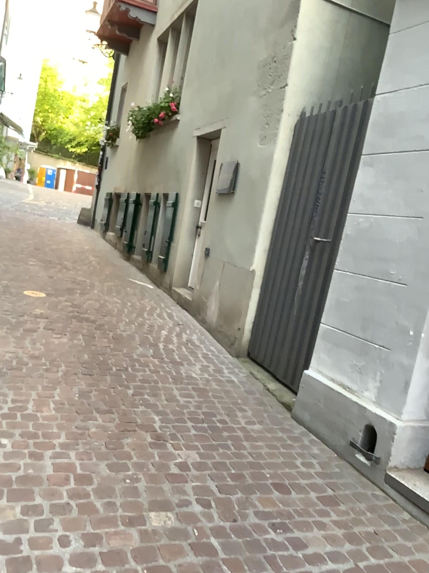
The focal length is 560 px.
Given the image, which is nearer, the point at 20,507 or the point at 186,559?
the point at 186,559

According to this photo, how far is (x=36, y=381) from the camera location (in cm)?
339

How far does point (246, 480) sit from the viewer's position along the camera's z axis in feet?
8.73

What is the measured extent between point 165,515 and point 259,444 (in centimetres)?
99

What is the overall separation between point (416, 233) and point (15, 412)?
229cm

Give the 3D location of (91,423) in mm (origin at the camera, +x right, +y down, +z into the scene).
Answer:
(-654, 725, 2968)

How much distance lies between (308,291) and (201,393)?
3.43ft

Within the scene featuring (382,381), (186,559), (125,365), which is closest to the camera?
(186,559)

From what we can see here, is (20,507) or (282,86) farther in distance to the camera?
(282,86)

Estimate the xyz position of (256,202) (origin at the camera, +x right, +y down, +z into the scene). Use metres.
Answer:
(0.36, -0.72, 4.82)

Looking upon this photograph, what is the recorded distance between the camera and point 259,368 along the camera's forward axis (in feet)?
15.0

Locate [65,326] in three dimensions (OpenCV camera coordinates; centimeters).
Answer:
(-123, 33, 463)

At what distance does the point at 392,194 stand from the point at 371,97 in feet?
2.67

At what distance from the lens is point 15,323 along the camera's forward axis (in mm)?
4451

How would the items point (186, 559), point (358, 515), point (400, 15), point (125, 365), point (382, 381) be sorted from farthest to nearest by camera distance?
point (125, 365), point (400, 15), point (382, 381), point (358, 515), point (186, 559)

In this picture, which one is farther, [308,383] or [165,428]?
[308,383]

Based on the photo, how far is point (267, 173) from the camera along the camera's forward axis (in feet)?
15.3

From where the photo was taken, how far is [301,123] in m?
4.48

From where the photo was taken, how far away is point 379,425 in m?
2.89

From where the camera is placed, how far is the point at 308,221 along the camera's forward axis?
416 centimetres

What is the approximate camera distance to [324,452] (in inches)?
124

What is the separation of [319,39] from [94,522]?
4033 millimetres

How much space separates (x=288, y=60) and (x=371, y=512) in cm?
357
